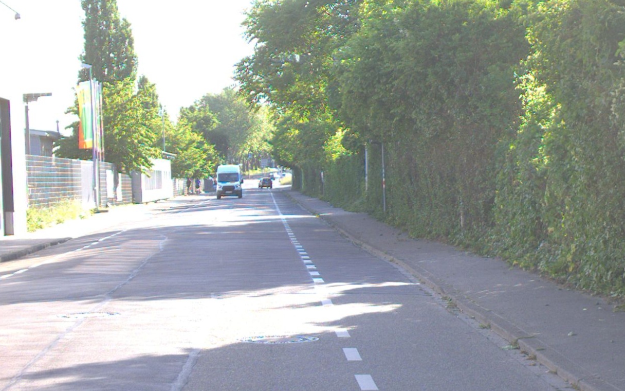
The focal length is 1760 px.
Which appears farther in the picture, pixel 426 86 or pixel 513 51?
pixel 426 86

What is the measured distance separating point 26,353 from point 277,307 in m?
5.28

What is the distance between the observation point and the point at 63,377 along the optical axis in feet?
43.7

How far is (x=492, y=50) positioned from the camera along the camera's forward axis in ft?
102

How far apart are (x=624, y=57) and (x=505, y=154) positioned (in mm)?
13170

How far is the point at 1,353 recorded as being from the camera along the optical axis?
605 inches

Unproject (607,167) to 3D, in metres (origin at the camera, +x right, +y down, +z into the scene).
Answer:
(3.37, -0.32, 20.11)

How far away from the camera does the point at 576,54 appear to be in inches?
791

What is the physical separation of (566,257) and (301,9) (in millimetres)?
34680

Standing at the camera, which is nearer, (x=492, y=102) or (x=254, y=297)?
(x=254, y=297)

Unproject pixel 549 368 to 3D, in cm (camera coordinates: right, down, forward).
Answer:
(191, 139, 1420)

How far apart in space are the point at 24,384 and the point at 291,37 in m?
46.5

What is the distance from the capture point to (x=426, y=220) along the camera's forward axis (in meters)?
45.9

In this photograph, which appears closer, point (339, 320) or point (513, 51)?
point (339, 320)

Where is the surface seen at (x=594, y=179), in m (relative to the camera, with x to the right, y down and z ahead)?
(3.35, -0.18, 20.88)

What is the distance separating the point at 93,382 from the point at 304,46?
46.2m

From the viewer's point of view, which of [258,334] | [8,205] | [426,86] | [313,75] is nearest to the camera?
[258,334]

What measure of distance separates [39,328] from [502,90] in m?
14.5

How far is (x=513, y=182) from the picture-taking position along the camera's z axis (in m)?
30.1

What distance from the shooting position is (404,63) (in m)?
33.7

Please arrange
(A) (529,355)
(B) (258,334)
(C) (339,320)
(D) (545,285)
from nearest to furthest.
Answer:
(A) (529,355) < (B) (258,334) < (C) (339,320) < (D) (545,285)

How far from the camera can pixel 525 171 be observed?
29.0 m

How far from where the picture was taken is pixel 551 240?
85.4 feet
